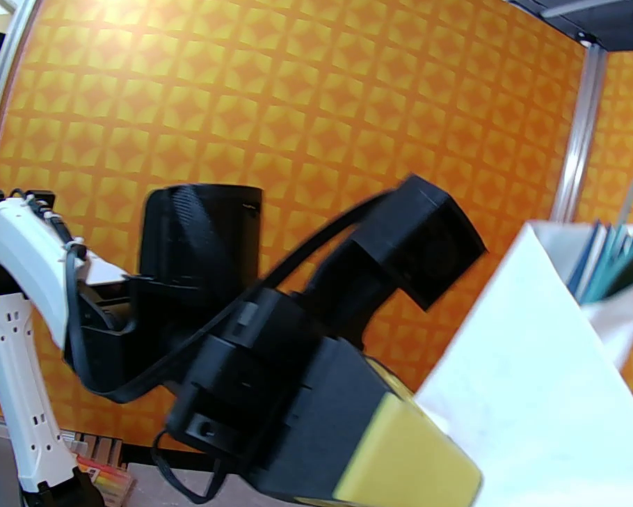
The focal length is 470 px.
**Taking the spot at (270, 471) as the closer one, how much farther is the spot at (84, 13)? Use meters. A rough figure will do. Tell me briefly.**
With the spot at (270, 471) set to zero depth, the spot at (84, 13) sits at 0.43 meters.

**What is the depth value of the spot at (191, 418)? Use meters. A rough figure will do. Tell me briefly.**
Relative to the camera, the spot at (191, 418) sits at a depth of 0.16 meters.

**Is it more than 0.4 meters from the camera to the spot at (427, 255)? Return a boolean.**
false

**At what distance from the camera does the spot at (527, 451) appear? Use meters. A rough figure will do. Tell me briefly.**
The camera sees the spot at (527, 451) at a depth of 0.11 meters.

**Measure the spot at (270, 471) to the spot at (151, 177), straight line. Use meters. A rough figure will do. Tell me briefly.**
The real-world distance between the spot at (270, 471) and the spot at (151, 177) is approximately 0.60 meters.

